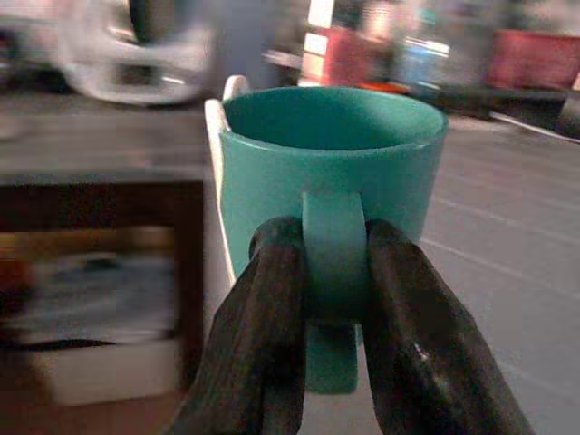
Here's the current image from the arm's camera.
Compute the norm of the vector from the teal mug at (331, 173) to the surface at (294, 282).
3.3 cm.
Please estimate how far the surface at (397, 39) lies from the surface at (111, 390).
105.3 cm.
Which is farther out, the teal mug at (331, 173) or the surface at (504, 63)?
The surface at (504, 63).
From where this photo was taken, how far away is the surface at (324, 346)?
8.5 cm.
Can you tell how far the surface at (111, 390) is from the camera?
89.3 cm.
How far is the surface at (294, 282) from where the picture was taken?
6.7 cm.
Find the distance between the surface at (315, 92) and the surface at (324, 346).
11.6 cm.
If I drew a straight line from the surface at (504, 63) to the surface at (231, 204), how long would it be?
100.0 cm.
